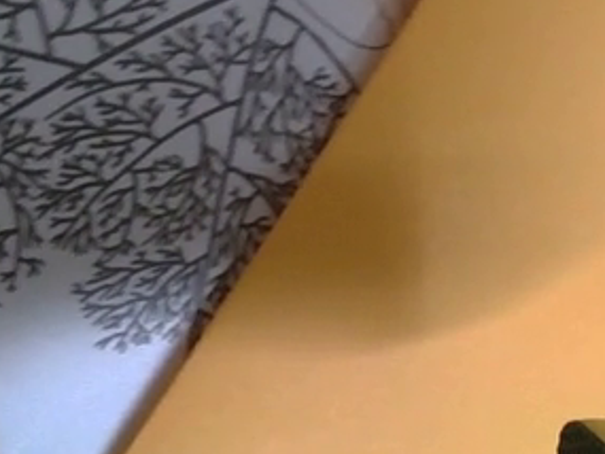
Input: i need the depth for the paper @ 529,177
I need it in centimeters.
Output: 11.3
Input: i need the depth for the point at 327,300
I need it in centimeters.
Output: 10.7
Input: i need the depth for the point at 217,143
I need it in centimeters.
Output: 9.3
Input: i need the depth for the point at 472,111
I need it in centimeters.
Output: 10.5
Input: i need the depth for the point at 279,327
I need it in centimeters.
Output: 10.6
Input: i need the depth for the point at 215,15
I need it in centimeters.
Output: 8.7
